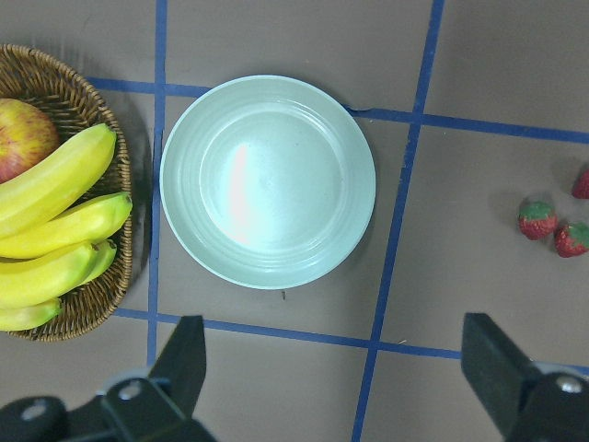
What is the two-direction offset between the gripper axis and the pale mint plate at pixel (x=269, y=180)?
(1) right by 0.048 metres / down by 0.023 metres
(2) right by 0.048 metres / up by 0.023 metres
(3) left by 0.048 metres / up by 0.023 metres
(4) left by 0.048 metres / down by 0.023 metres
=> 3
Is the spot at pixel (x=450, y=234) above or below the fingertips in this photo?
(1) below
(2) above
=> 2
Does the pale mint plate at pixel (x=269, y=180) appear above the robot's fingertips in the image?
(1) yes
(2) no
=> 1
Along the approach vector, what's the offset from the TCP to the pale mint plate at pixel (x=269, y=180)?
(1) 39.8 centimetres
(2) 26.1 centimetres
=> 2
